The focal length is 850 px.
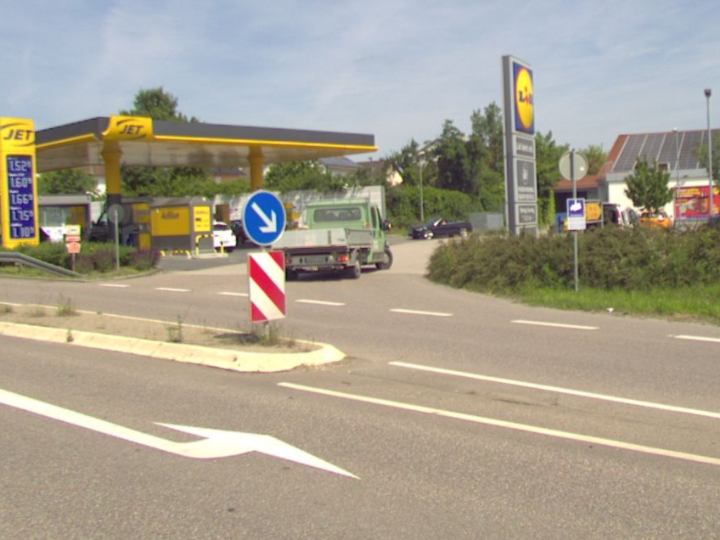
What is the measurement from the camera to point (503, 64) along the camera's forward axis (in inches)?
912

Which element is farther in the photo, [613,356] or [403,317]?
[403,317]

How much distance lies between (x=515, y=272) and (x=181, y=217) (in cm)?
2297

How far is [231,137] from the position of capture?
1617 inches

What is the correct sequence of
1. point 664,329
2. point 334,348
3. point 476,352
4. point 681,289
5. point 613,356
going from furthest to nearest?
point 681,289 → point 664,329 → point 334,348 → point 476,352 → point 613,356

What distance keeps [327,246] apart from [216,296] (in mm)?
3221

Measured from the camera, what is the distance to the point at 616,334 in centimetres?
1154

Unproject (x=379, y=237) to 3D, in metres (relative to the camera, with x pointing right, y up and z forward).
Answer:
(0.66, 1.00, 26.85)

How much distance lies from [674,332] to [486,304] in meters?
5.57

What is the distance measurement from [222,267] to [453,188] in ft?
138

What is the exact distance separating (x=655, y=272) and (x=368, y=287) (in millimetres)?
7793

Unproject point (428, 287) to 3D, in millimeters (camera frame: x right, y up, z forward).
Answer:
(1767, -416, 21345)

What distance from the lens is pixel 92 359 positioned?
1023 cm

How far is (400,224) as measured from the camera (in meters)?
62.0

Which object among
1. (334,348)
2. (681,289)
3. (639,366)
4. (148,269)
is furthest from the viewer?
(148,269)

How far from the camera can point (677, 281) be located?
1600cm

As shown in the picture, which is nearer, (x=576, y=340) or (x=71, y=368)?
(x=71, y=368)

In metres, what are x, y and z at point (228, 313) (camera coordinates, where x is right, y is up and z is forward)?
(-2.41, -0.78, 16.28)

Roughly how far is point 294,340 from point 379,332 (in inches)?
63.9

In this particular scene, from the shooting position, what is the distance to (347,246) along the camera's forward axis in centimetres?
2205

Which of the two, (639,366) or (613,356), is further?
(613,356)

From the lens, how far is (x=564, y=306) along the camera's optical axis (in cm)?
1528

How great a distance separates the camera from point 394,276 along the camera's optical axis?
25570 millimetres
